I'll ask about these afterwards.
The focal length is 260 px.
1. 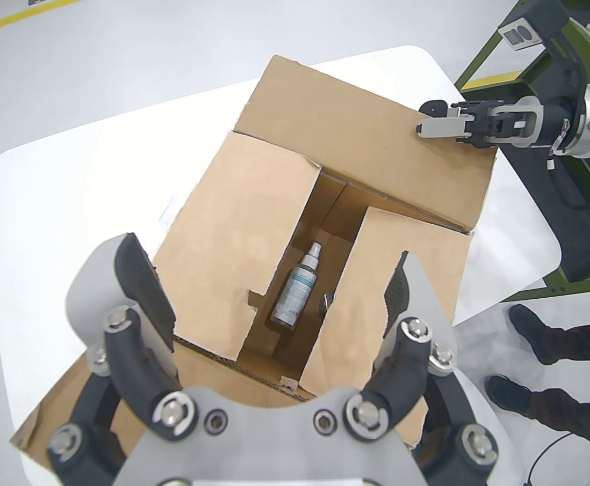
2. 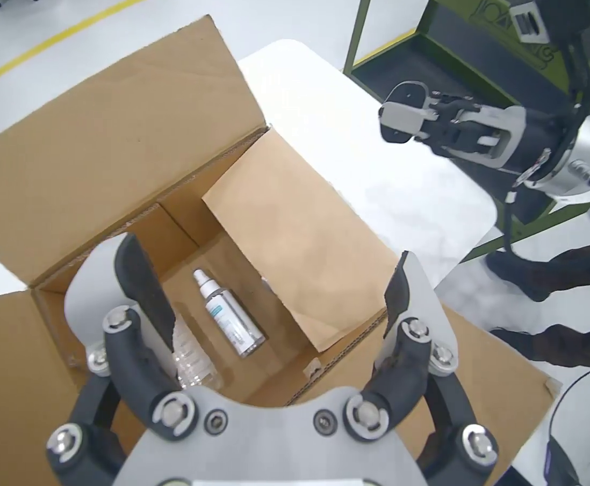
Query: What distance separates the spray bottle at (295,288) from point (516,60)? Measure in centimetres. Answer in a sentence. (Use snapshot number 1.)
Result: It comes to 240.1 cm.
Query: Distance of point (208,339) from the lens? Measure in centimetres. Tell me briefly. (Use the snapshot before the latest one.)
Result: 23.2 cm, roughly.
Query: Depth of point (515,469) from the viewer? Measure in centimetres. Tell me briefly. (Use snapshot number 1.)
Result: Estimated at 63.0 cm.
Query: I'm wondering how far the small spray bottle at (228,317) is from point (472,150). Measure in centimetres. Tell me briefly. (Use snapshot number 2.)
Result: Best guess: 32.8 cm.
